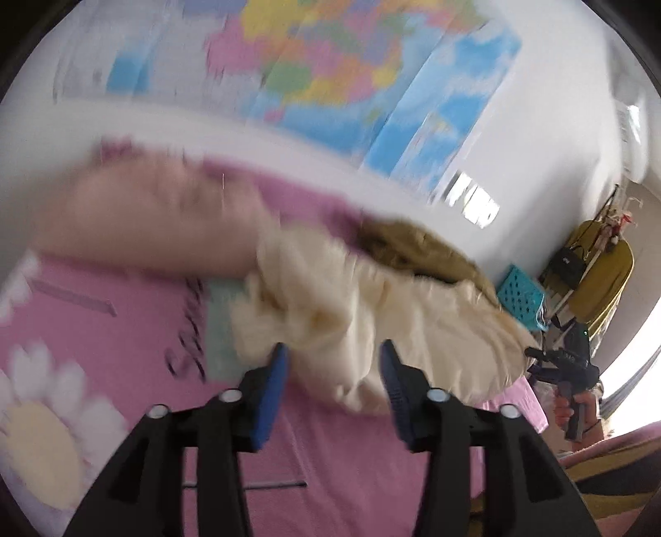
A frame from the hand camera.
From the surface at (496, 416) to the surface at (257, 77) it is 19.9 inches.
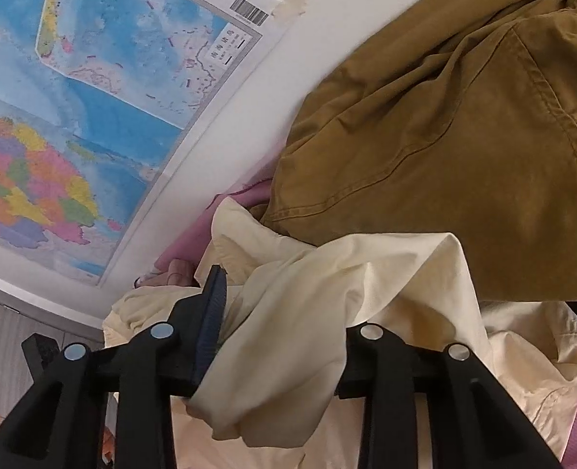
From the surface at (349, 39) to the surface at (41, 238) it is 28.8 inches.
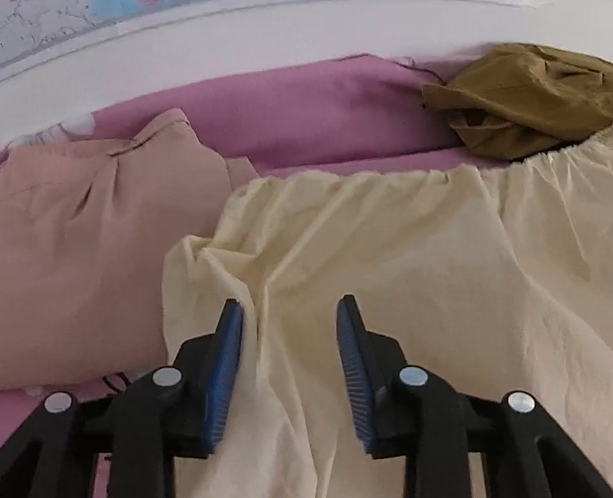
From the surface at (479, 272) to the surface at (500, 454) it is 3.6 inches.
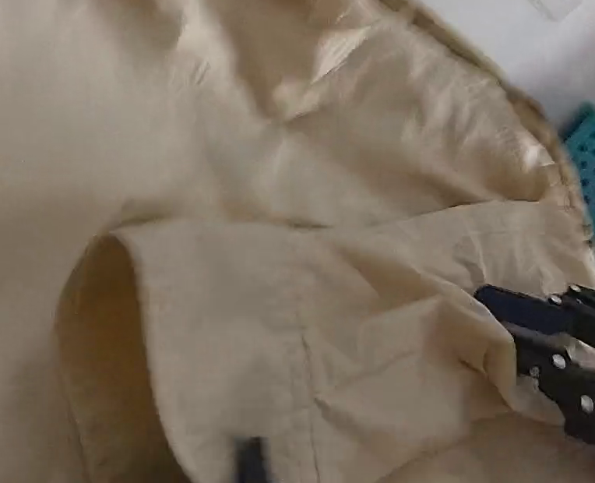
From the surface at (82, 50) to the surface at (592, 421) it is 10.9 inches.
